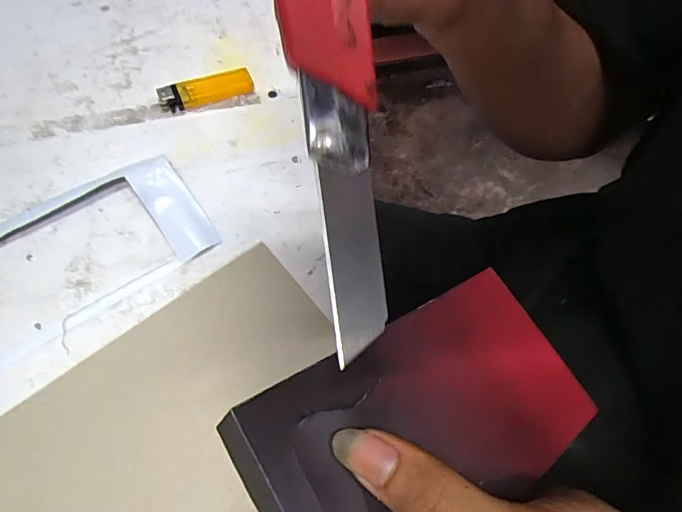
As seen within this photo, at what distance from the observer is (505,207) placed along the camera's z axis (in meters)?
1.206

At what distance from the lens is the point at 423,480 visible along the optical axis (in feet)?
0.441

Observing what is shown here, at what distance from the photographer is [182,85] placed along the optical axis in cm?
40.2

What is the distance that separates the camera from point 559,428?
7.49 inches

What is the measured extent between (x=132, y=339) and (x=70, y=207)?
125 mm

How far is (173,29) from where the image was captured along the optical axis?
458 mm

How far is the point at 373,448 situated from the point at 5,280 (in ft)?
1.012

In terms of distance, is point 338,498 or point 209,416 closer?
point 338,498

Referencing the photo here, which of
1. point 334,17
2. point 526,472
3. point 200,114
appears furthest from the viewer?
point 200,114

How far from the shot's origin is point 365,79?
13.0 cm

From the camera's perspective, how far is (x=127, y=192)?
35.6 centimetres

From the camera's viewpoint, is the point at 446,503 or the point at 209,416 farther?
the point at 209,416

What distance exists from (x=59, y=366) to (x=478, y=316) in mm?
266

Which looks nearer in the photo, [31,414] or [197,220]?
[31,414]

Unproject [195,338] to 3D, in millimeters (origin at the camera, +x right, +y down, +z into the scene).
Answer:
(-97, 55, 304)

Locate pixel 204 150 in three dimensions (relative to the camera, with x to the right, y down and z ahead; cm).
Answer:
(-11.5, -8.8, 38.1)

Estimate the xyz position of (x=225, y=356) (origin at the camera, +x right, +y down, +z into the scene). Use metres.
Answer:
(-0.076, 0.066, 0.299)

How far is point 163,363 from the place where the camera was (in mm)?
293

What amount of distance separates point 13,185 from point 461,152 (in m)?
1.135

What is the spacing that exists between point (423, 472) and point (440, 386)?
46 millimetres

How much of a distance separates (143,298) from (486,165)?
3.727 ft

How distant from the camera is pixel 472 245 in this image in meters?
0.450

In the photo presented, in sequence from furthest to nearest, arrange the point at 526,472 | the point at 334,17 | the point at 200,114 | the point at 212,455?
the point at 200,114 > the point at 212,455 > the point at 526,472 > the point at 334,17
